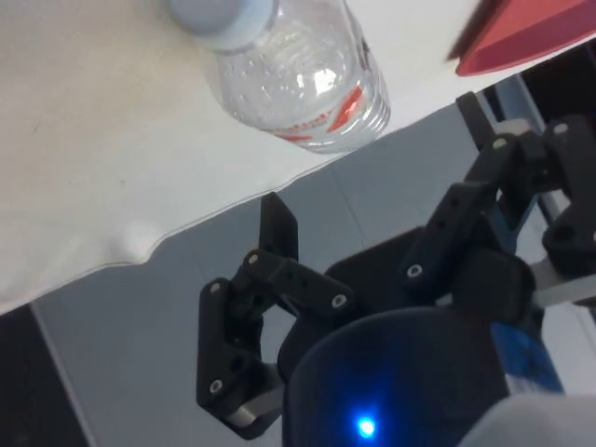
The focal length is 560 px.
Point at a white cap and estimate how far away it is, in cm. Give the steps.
Position in the image: (224, 25)
Edge pixels: (181, 25), (266, 25)
Apparent size = 266 - 181 = 85 px
Physical size ≈ 2.7 cm
Depth = focal length * physical size / apparent size = 560 * 2.7 / 85 = 17.8 cm
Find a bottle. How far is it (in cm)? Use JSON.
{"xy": [292, 70], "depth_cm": 20.7}
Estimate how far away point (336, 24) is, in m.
0.222
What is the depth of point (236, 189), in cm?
67.2
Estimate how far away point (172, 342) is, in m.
1.375
